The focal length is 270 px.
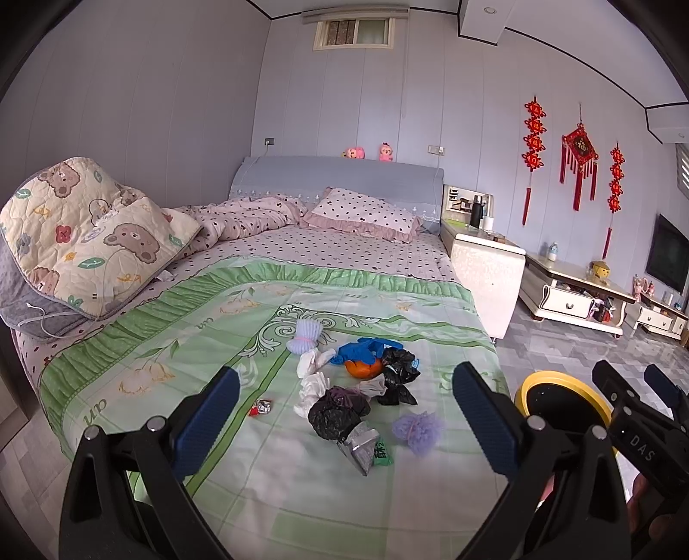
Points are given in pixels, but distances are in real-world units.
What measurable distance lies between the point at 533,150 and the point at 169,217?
3002mm

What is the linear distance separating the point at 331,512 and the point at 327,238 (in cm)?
150.8

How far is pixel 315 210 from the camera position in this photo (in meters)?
1.85

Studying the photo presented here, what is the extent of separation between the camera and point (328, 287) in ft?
2.87

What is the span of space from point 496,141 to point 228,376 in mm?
2782

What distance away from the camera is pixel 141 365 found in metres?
0.39

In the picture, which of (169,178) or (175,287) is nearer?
(175,287)

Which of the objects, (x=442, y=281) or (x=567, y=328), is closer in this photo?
(x=442, y=281)

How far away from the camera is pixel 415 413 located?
38.3cm

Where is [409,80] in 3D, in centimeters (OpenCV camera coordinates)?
(63.4, -207.5, 189.7)

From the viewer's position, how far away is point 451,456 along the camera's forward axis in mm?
299

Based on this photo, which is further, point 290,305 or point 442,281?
point 442,281

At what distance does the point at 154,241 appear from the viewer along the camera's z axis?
2.701 feet

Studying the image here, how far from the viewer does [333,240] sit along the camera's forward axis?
1587 mm

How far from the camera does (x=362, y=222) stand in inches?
70.03

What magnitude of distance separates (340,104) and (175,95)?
1572 mm

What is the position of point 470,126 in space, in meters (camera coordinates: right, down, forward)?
(1.196, -1.579, 1.933)

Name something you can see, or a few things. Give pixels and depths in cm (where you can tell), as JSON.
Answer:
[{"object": "bear-print quilt", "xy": [82, 241]}, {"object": "polka-dot pillow", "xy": [366, 213], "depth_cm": 181.3}]
